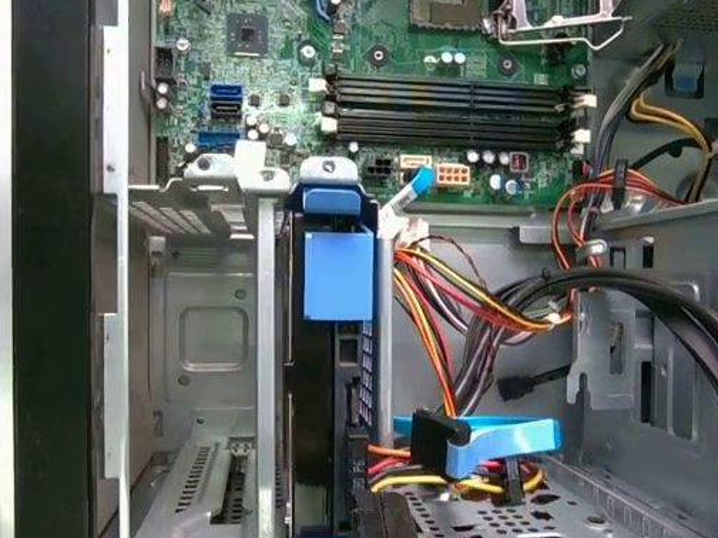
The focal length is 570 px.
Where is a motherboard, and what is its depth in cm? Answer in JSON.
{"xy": [363, 56], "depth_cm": 30.7}
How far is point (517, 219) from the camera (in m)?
0.33
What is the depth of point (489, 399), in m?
0.34
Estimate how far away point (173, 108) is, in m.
0.29
